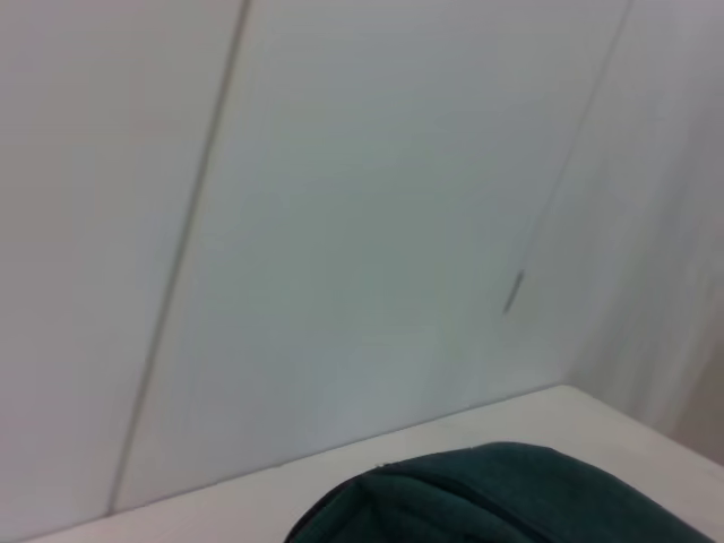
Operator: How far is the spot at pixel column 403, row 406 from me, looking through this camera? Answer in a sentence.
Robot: Relative to the camera, the spot at pixel column 403, row 406 sits at a depth of 58.3 cm.
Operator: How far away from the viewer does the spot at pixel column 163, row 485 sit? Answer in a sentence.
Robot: The photo places the spot at pixel column 163, row 485 at a depth of 40.3 cm.
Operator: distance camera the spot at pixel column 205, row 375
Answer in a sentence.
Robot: The photo places the spot at pixel column 205, row 375 at a depth of 38.7 cm.
